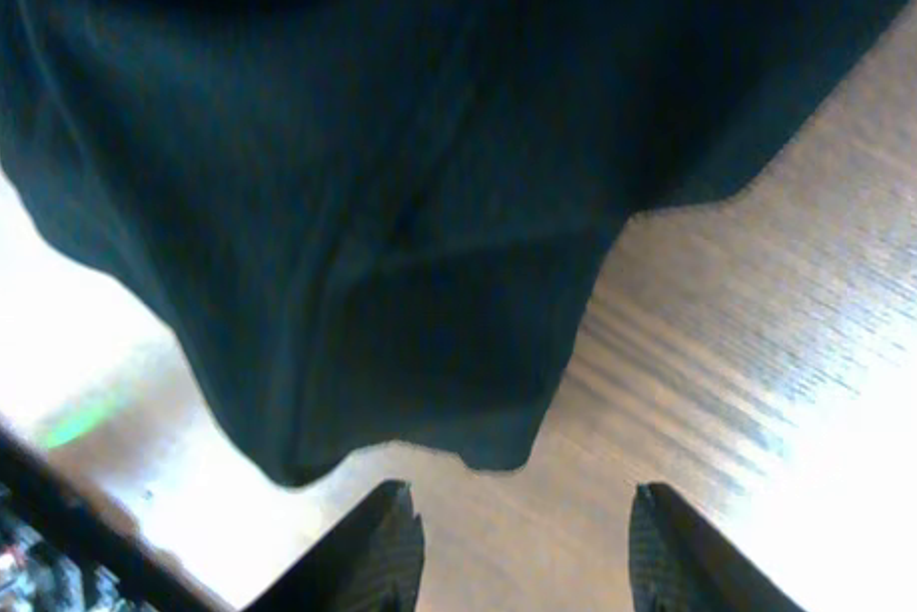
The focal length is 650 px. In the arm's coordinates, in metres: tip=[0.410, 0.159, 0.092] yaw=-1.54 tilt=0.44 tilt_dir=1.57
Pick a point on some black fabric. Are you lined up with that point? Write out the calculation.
Black fabric: pixel (476, 99)
Going straight down, the gripper lands at: (677, 272)
Offset right in the picture ≈ -0.050 m
Offset up in the picture ≈ 0.046 m
Picture right, in the arm's axes = (cos(yaw), sin(yaw)) = (cos(-1.54), sin(-1.54)) = (0.031, -1.000)
Picture up, in the arm's axes = (-sin(yaw), cos(yaw)) = (1.000, 0.031)
Move = offset right × picture right + offset up × picture up = -0.050 × (0.031, -1.000) + 0.046 × (1.000, 0.031) = (0.044, 0.051) m
Target = tip + move = (0.410, 0.159) + (0.044, 0.051) = (0.454, 0.210) m
Distance to move = √(0.044² + 0.051²) = 0.067 m
Lined up (within 0.02 m)? 0.067 ≥ 0.02, so no
